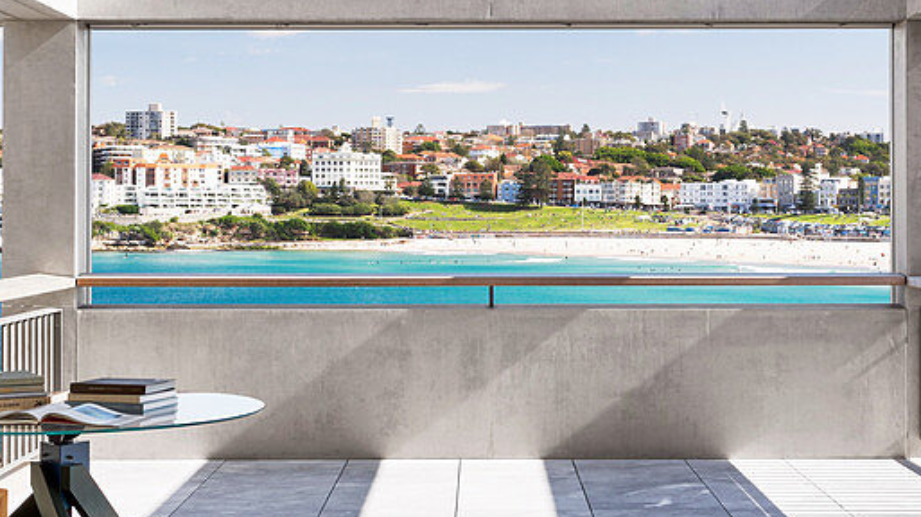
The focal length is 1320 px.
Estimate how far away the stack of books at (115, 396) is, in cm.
423.8
